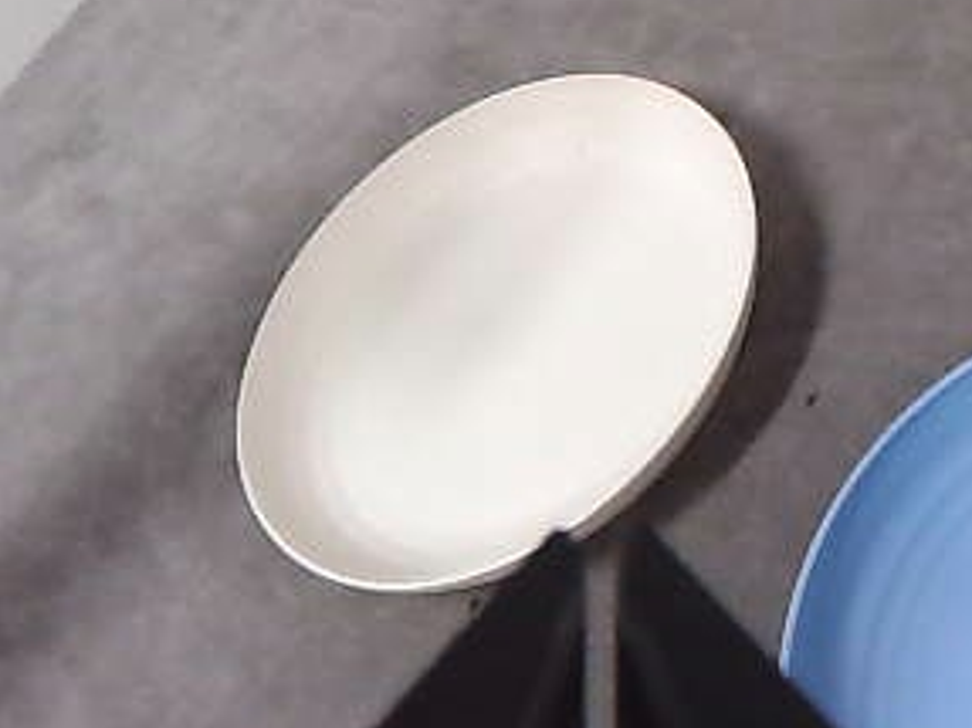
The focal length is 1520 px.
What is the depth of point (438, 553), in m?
0.467
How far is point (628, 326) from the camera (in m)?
0.489
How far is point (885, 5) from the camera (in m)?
0.531
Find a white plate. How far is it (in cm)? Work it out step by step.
Location: (492, 343)
Edges: (285, 549), (714, 120)
Size in pixels = √((714 − 285)² + (549 − 120)²) = 607 px
Physical size ≈ 19.5 cm
Distance = focal length × physical size / size in pixels = 1520 × 19.5 / 607 = 48.8 cm
